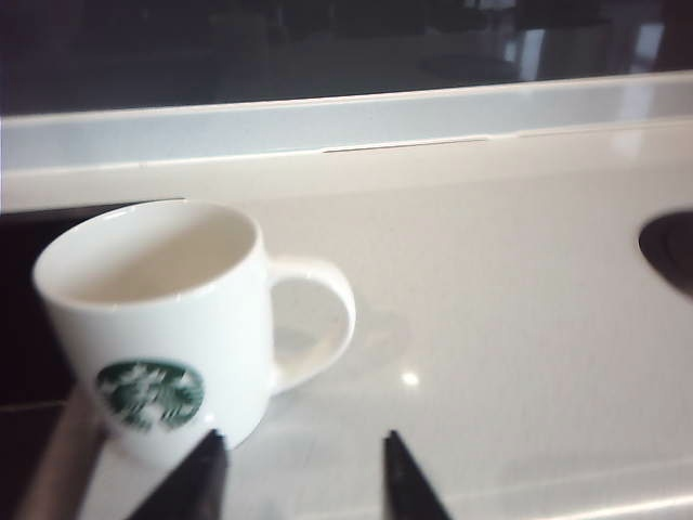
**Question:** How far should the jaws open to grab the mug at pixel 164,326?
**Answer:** 4 inches

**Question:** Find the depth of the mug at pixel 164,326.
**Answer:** 7 inches

